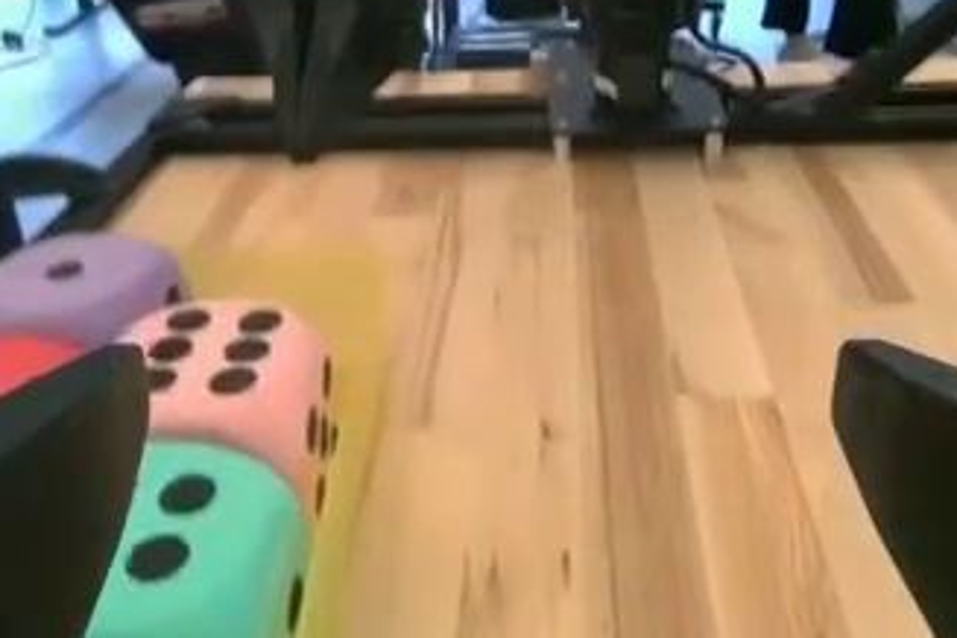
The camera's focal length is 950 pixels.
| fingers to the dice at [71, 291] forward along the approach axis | 10.6 inches |
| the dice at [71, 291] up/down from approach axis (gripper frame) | Down: 4.4 inches |
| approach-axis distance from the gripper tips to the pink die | 7.8 inches |
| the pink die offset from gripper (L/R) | Left: 2.9 inches |
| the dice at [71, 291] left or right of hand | Left |
